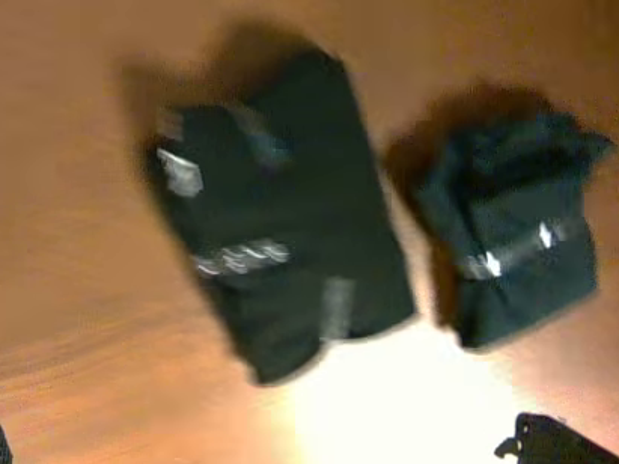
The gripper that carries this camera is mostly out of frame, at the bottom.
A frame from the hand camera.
Along the gripper's pointing direction, how far is the fingertip plane from the larger black folded garment at pixel (285, 256)? Roughly is fine.
0.20 m
How should I move, left or right, to get my gripper in line with the larger black folded garment at pixel (285, 256)?
right
